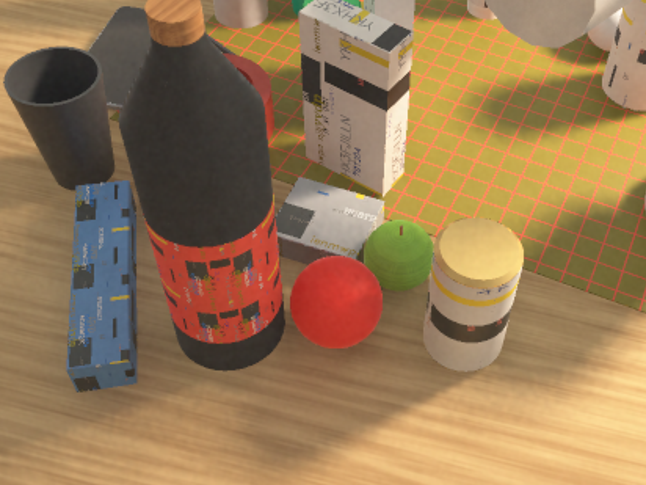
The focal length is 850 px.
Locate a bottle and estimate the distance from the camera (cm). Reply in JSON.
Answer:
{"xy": [204, 189], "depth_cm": 52.7}

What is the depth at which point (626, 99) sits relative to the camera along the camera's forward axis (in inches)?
33.92

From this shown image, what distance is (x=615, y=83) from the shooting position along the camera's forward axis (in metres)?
0.861

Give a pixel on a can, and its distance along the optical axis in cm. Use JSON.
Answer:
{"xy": [471, 292], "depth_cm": 59.4}

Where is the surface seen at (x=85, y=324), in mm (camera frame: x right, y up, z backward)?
(-180, -62, -679)

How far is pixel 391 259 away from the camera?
0.694 metres

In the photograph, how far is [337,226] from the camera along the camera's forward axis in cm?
74.5

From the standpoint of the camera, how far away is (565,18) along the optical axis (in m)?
0.558

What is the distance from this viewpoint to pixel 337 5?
710 mm

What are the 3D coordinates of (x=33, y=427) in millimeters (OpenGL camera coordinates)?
(-213, -137, -663)

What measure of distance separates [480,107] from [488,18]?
0.513 feet

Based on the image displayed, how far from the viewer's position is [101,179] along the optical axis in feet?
2.669

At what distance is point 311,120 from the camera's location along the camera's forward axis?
0.791 m
